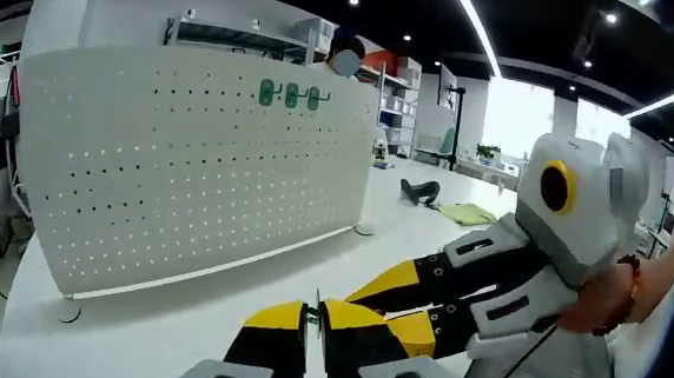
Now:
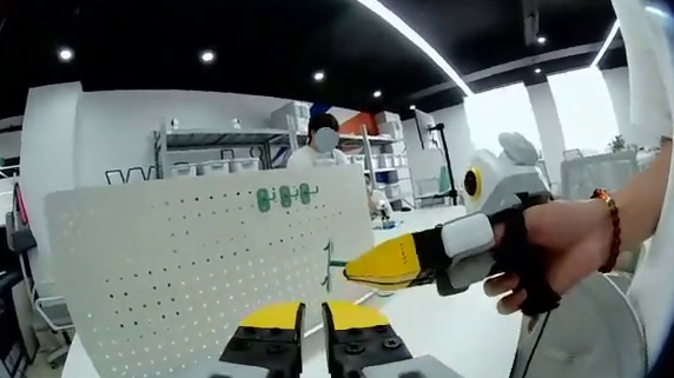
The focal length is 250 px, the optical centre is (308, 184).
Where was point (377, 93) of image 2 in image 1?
[407, 37]
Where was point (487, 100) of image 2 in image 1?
[512, 89]
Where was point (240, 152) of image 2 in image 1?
[252, 53]
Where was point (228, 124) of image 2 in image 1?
[247, 23]
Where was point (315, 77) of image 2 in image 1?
[350, 1]
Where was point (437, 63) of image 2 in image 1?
[477, 31]
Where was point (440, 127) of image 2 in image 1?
[460, 91]
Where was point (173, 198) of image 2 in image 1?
[166, 68]
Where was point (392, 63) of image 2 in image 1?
[432, 14]
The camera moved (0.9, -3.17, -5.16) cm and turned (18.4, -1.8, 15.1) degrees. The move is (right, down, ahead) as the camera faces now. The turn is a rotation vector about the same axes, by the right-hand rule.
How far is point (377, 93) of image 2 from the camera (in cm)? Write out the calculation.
In image 1: (407, 37)
Lens distortion: too large to triangulate
Estimated depth ≈ 486.7 cm
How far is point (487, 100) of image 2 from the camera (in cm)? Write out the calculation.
In image 1: (512, 89)
Lens distortion: too large to triangulate
Estimated depth ≈ 435.6 cm
